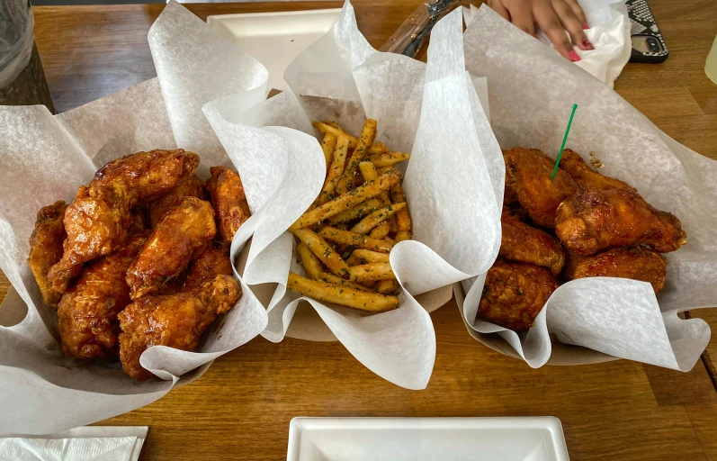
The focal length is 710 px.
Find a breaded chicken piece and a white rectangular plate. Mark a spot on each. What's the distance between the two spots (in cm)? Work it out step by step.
Breaded chicken piece: at (615, 222), depth ≈ 52.4 cm
White rectangular plate: at (274, 35), depth ≈ 78.0 cm
Gap across the image ≈ 34.9 cm
Depth gap = 78.0 - 52.4 = 25.6 cm
Straight-line distance = sqrt(gap across the image^2 + depth gap^2) = sqrt(34.9^2 + 25.6^2) = 43.3 cm
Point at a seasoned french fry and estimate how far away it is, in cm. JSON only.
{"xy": [341, 294], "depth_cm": 51.5}
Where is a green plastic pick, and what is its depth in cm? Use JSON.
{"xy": [563, 142], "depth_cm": 55.4}
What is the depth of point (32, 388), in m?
0.434
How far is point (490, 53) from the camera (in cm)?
60.7
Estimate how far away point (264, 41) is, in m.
0.774
